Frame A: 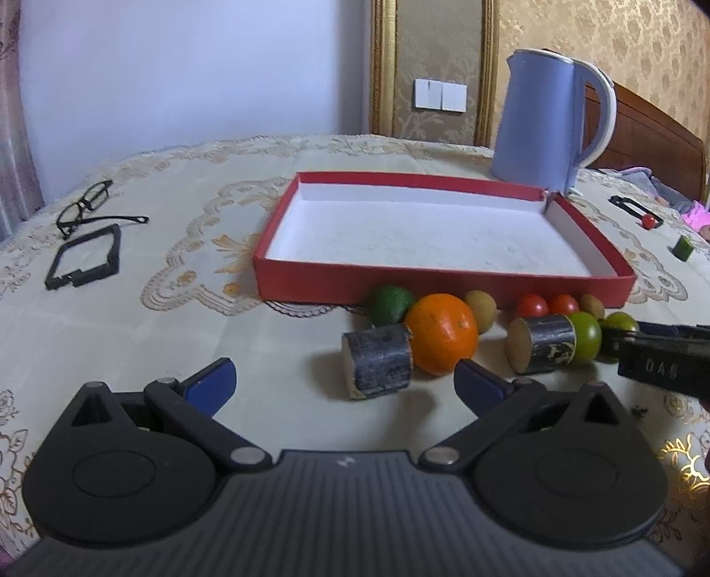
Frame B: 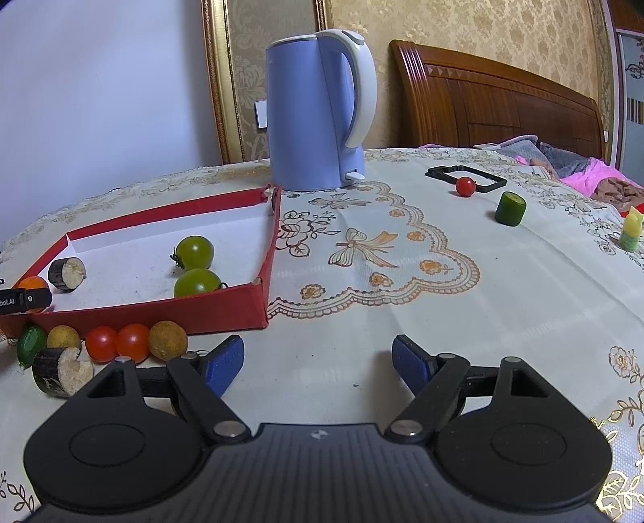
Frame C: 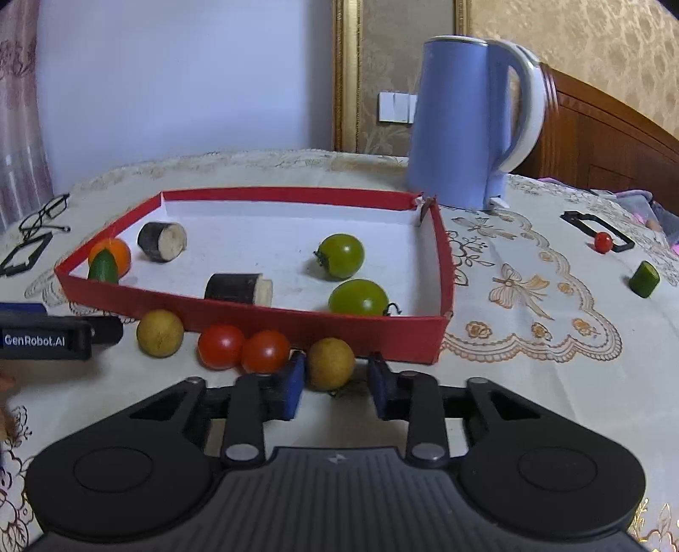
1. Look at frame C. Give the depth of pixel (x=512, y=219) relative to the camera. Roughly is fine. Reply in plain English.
Looking through the camera, pixel (x=512, y=219) is about 364 mm away.
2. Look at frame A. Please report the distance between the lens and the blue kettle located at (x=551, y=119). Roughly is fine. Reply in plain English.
Along the camera's viewing axis, the blue kettle located at (x=551, y=119) is 377 mm out.
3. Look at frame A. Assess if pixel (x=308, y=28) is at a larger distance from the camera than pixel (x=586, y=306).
Yep.
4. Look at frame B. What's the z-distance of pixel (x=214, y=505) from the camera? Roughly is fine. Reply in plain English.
Pixel (x=214, y=505) is at a depth of 35 mm.
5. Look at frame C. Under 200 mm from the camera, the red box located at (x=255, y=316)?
Yep.
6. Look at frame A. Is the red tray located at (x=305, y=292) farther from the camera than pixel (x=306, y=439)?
Yep.
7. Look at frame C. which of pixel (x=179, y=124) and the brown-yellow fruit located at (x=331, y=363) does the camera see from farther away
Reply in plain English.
Out of pixel (x=179, y=124) and the brown-yellow fruit located at (x=331, y=363), the one further from the camera is pixel (x=179, y=124).
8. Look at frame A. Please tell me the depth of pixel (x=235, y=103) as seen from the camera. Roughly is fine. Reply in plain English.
The distance from the camera to pixel (x=235, y=103) is 843 mm.
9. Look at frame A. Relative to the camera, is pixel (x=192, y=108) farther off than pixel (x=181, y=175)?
Yep.
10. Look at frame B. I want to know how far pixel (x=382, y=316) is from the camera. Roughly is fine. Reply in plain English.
The distance between the lens and pixel (x=382, y=316) is 191 mm.
